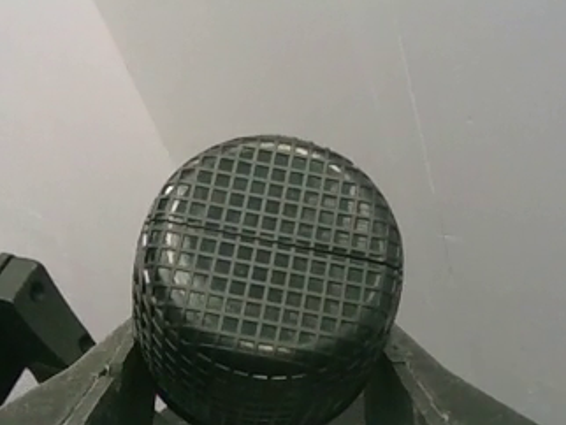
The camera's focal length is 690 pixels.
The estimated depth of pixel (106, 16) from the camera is 77.2 cm.
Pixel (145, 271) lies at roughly 10.9 cm from the camera.
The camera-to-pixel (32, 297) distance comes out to 25.6 cm.
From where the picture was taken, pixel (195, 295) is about 10.5 cm away.
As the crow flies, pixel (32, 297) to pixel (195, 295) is 17.2 cm.
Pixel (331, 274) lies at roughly 10.8 cm from the camera.
